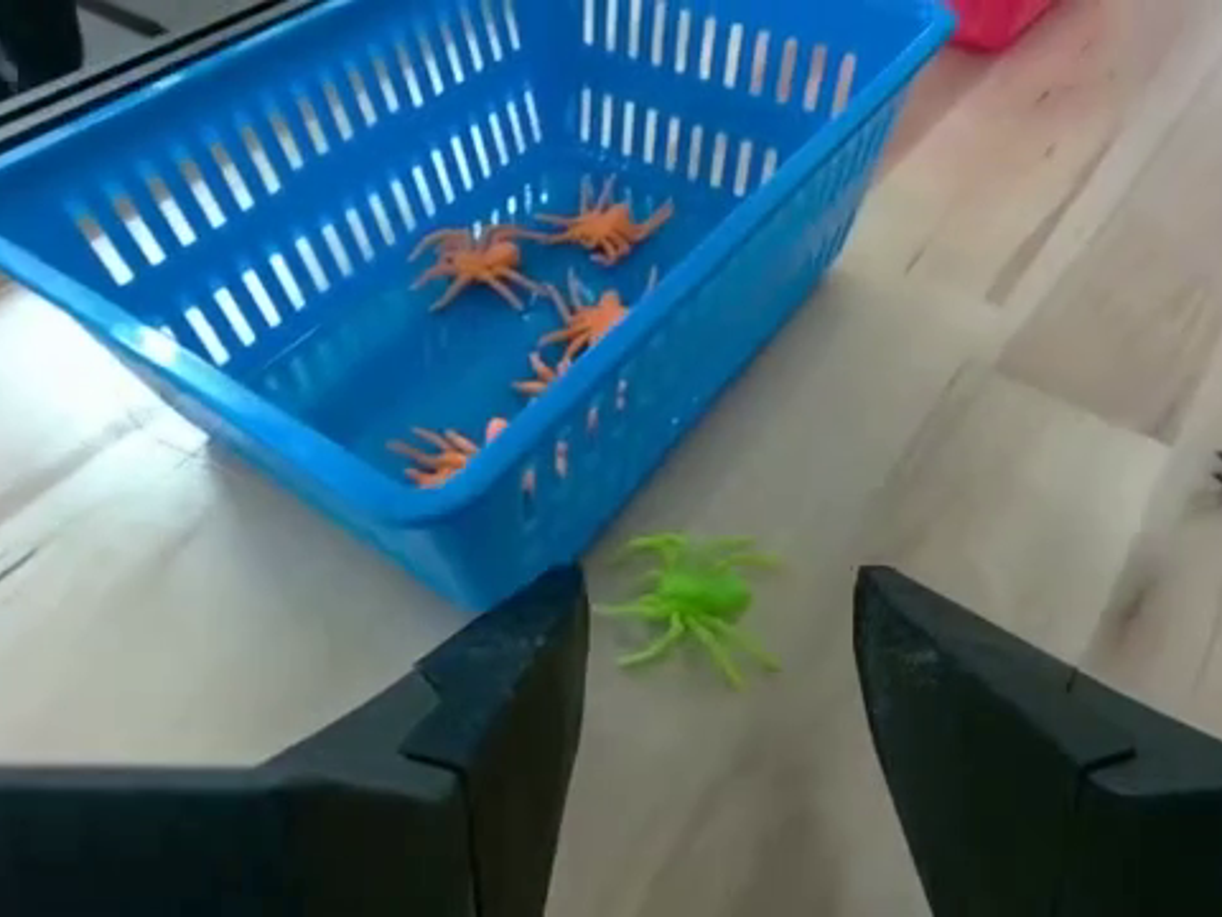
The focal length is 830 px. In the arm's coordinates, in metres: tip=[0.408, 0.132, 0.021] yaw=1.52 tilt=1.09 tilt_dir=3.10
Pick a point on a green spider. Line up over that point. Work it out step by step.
Green spider: pixel (691, 604)
Where the gripper would land: (721, 713)
Gap right in the picture ≈ -0.005 m
Gap up in the picture ≈ 0.018 m
Picture right, in the arm's axes = (cos(yaw), sin(yaw)) = (cos(1.52), sin(1.52)) = (0.051, 0.999)
Picture up, in the arm's axes = (-sin(yaw), cos(yaw)) = (-0.999, 0.051)
Move = gap right * picture right + gap up * picture up = -0.005 * (0.051, 0.999) + 0.018 * (-0.999, 0.051) = (-0.018, -0.004) m
Target = tip + move = (0.408, 0.132) + (-0.018, -0.004) = (0.390, 0.128) m
Length of the move = sqrt((-0.018)^2 + (-0.004)^2) = 0.018 m
Already lined up (within 0.02 m)? 0.018 < 0.02, so yes
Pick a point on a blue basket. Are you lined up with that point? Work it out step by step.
Blue basket: pixel (675, 304)
Where the gripper would land: (721, 713)
Gap right in the picture ≈ -0.007 m
Gap up in the picture ≈ 0.031 m
Picture right, in the arm's axes = (cos(yaw), sin(yaw)) = (cos(1.52), sin(1.52)) = (0.051, 0.999)
Picture up, in the arm's axes = (-sin(yaw), cos(yaw)) = (-0.999, 0.051)
Move = gap right * picture right + gap up * picture up = -0.007 * (0.051, 0.999) + 0.031 * (-0.999, 0.051) = (-0.031, -0.005) m
Target = tip + move = (0.408, 0.132) + (-0.031, -0.005) = (0.377, 0.127) m
Length of the move = sqrt((-0.031)^2 + (-0.005)^2) = 0.031 m
Lined up (within 0.02 m)? 0.031 >= 0.02, so no
